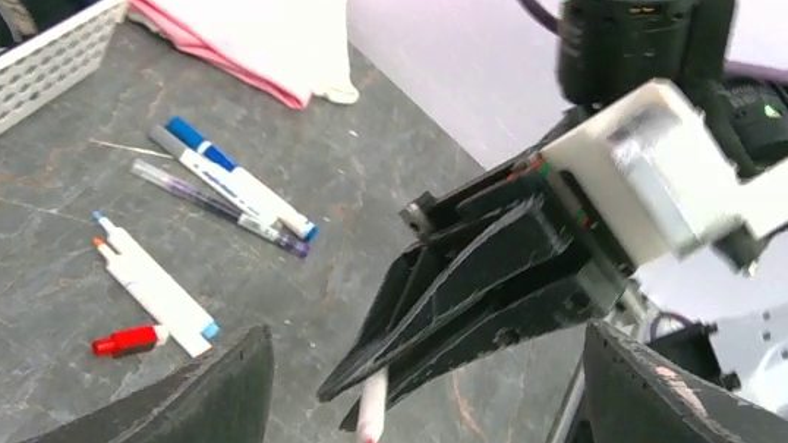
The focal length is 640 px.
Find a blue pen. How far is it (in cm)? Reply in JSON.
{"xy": [254, 191], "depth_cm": 49.6}
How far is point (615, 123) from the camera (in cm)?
21.5
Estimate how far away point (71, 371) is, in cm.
34.4
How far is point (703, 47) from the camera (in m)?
0.263
